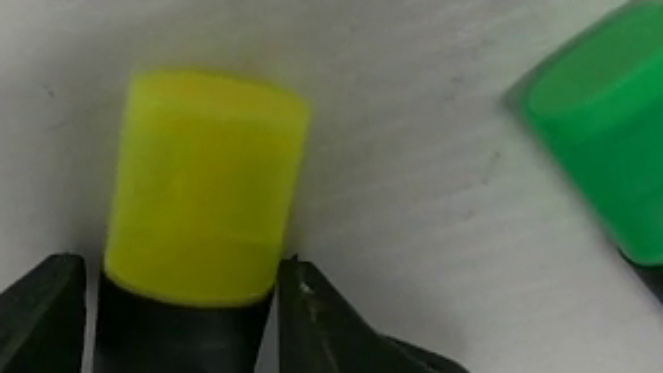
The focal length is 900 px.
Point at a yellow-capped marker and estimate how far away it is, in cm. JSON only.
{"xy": [210, 158], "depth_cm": 12.5}
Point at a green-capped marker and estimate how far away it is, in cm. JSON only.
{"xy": [643, 112], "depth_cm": 11.8}
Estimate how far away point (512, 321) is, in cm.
15.4
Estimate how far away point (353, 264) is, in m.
0.150
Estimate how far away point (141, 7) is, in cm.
12.9
